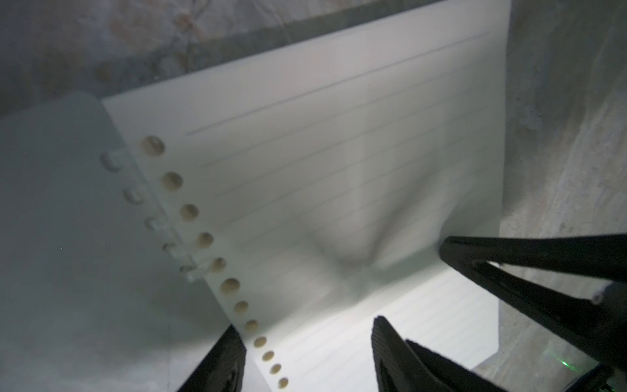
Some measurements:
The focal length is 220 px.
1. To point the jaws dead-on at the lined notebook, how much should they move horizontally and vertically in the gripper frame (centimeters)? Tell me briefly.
Correction is 0.1cm right and 6.2cm up.
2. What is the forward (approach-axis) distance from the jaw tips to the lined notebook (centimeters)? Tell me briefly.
Approximately 2.3cm.
